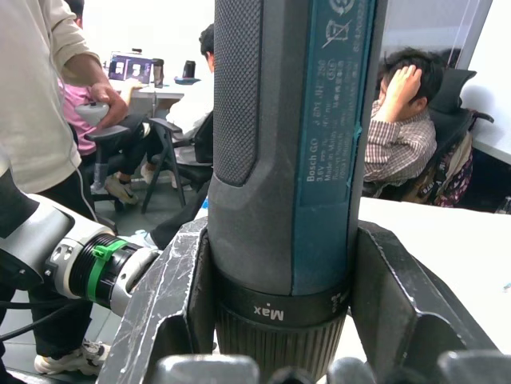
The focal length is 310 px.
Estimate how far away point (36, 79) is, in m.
0.557
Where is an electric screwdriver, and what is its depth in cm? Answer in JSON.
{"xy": [297, 62], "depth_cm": 5.7}
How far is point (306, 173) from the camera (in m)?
0.062
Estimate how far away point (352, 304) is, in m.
0.084
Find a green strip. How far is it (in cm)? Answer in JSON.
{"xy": [101, 252], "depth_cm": 23.4}
